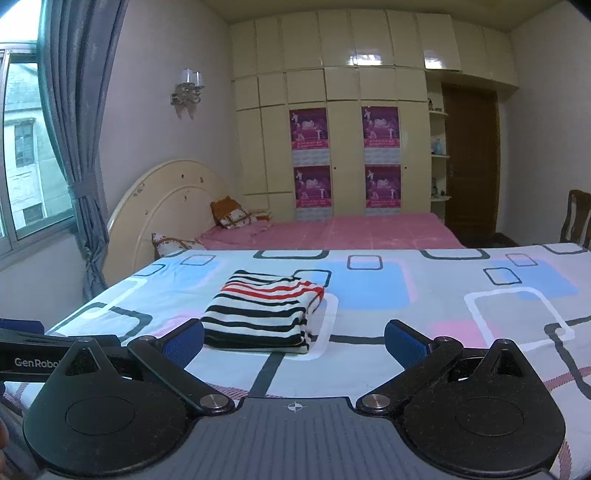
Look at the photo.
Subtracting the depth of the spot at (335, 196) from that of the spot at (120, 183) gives -1.59 metres.
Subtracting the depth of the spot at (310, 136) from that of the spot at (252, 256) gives -1.74 metres.
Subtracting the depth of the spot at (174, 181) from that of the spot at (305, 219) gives 1.31 metres.
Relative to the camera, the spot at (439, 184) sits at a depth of 2.98 metres.
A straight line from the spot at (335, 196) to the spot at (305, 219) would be 0.41 metres long.
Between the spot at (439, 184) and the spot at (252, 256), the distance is 2.93 metres.
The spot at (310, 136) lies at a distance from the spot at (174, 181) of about 1.57 metres.
